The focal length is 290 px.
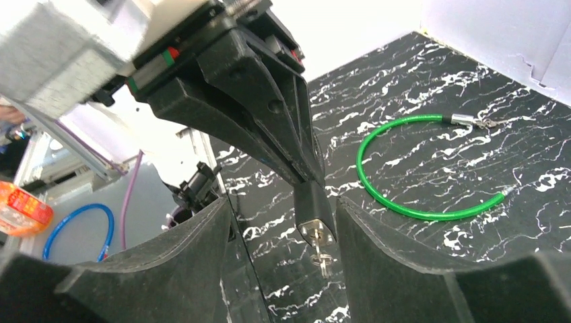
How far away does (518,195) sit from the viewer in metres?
0.497

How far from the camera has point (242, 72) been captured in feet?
0.412

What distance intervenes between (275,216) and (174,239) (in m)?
0.515

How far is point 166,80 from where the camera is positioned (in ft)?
0.421

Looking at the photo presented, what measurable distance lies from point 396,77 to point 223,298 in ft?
2.209

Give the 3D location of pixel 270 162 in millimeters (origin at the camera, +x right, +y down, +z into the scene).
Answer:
(-10, -1, 183)

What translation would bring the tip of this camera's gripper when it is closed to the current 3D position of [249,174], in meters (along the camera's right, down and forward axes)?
(-0.078, 0.006, 0.542)

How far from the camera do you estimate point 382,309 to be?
7.8cm

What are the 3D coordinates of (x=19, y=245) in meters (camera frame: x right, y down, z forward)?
(-0.677, 0.207, 0.735)

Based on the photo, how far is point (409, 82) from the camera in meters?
0.750

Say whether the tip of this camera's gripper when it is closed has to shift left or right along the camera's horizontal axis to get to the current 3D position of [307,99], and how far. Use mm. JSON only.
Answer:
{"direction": "right", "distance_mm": 23}

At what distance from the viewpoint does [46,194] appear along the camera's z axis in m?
0.849

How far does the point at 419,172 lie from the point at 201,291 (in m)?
0.561

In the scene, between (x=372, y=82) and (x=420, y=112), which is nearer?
(x=420, y=112)

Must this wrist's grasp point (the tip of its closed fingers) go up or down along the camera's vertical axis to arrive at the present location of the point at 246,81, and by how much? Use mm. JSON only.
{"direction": "up", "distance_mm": 55}

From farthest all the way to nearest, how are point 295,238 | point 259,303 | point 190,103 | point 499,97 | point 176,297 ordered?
point 499,97 → point 295,238 → point 259,303 → point 190,103 → point 176,297

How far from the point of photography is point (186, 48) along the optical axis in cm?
12.3

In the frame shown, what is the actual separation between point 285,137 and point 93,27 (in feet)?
0.355

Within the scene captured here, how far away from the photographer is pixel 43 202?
754 millimetres

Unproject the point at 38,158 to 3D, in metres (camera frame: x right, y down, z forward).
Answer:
(-0.791, -0.019, 0.923)

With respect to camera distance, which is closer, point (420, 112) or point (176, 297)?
point (176, 297)

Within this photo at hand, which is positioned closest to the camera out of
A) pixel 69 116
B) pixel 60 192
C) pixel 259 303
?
pixel 259 303

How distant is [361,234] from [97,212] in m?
0.820

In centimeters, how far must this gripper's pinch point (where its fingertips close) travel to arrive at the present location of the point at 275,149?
4.1

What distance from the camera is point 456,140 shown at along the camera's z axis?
599 millimetres

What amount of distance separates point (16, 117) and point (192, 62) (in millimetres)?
1387

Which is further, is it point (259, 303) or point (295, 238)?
point (295, 238)
